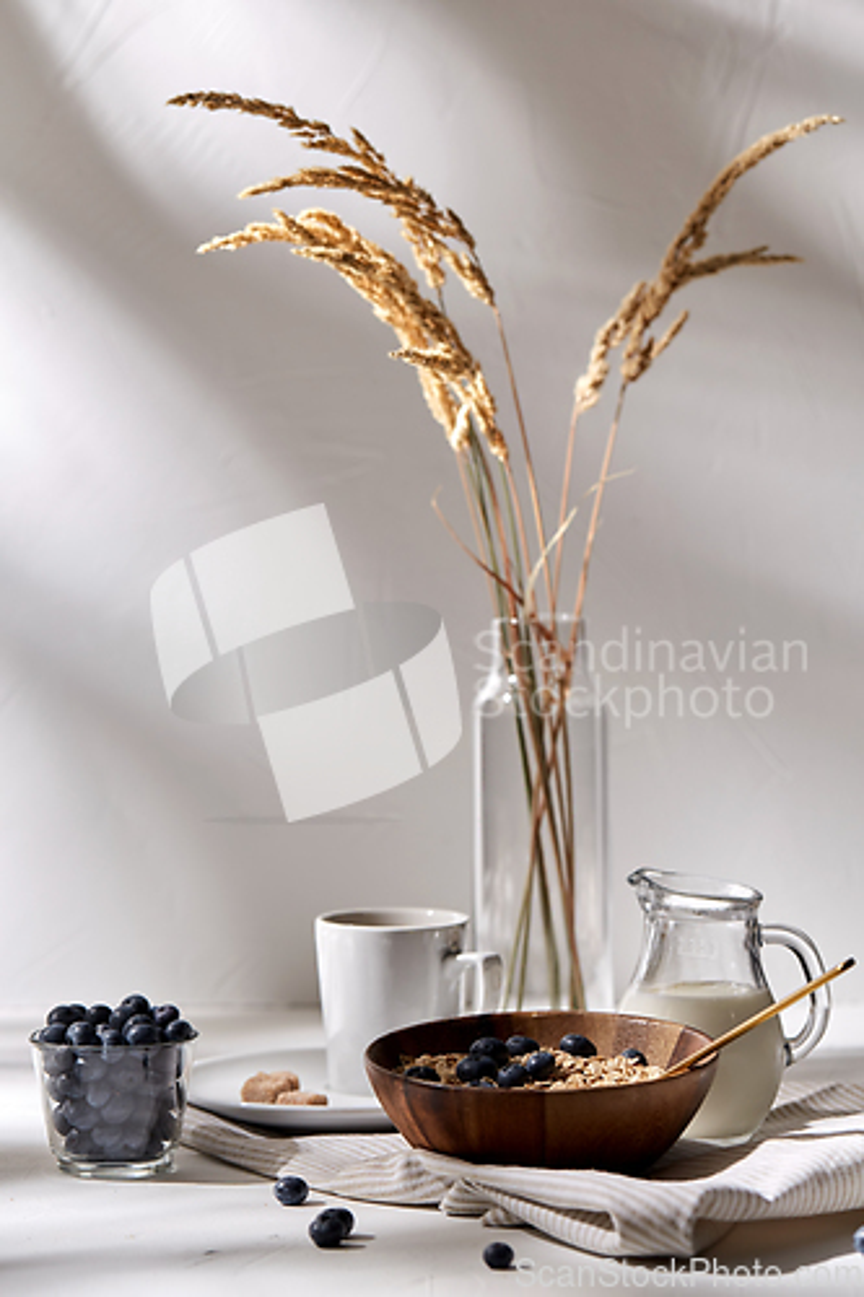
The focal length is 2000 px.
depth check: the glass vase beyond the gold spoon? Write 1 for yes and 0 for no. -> 1
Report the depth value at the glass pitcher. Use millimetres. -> 1054
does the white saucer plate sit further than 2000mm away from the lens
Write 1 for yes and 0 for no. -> 0
